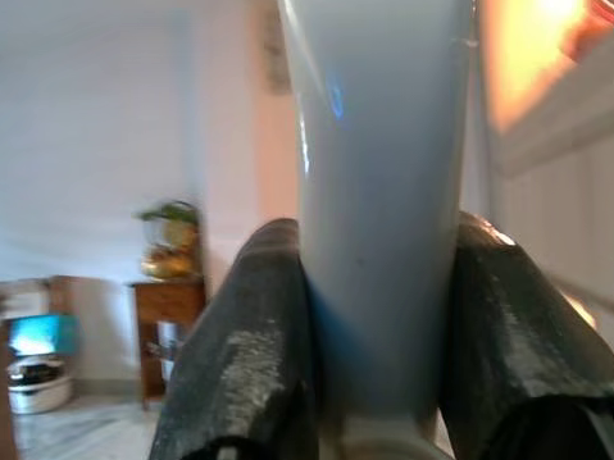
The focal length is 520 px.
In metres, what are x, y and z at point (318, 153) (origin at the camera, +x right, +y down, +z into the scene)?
(0.001, -0.009, 0.064)

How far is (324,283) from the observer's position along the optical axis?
67 millimetres

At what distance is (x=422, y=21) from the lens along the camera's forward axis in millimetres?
62

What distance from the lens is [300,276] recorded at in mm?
69

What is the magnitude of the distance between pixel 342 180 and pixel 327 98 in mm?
10

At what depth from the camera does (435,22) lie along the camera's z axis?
0.206 ft

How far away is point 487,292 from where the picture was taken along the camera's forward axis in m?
0.065

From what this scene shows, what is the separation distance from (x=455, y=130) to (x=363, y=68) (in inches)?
0.55

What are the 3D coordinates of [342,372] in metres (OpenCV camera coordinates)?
(0.005, 0.019, 0.070)

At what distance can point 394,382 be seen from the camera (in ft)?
0.228

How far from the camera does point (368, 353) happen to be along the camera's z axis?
0.069 meters

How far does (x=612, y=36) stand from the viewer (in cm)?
103.2

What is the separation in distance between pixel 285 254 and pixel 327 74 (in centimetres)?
2.4

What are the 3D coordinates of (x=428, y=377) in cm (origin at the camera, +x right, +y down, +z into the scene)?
(1.6, 2.0, 7.1)

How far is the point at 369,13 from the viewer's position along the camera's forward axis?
0.204ft

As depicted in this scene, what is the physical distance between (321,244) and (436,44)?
0.092 feet

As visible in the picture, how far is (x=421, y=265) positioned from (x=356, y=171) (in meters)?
0.014
